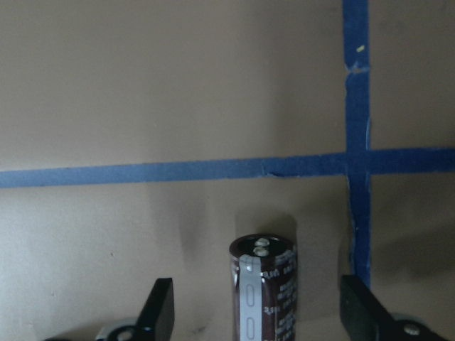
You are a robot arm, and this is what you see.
(1) Estimate the sideways and vertical offset of the capacitor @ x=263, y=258 from the gripper's line of sight. (in metres) Round it. Just the number. Use signs: + is right and up.
Solution: 0.00, 0.02
